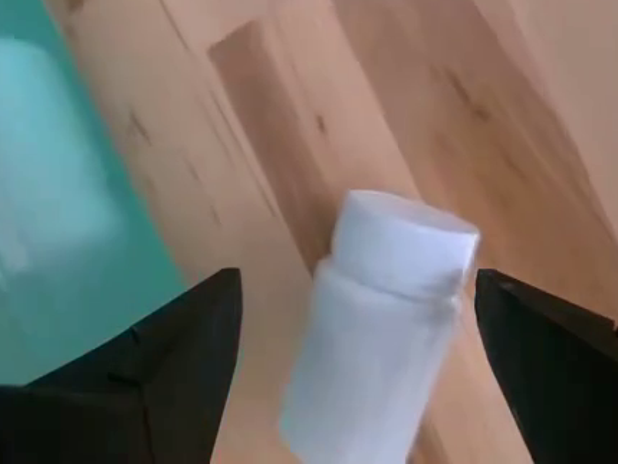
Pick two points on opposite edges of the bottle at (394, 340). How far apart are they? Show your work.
True span ≈ 3.5 cm
Edge pixels: (310, 319), (445, 353)
Span in pixels = √((445 - 310)² + (353 - 319)²) = 139 px
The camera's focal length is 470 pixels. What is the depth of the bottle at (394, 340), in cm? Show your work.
Depth = focal length · true span / span in pixels = 470 · 3.5 / 139 = 11.8 cm
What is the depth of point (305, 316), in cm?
15.7
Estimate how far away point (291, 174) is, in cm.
15.2
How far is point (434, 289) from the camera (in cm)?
11.0
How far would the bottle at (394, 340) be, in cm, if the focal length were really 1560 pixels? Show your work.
Depth = focal length · true span / span in pixels = 1560 · 3.5 / 139 = 39.3 cm
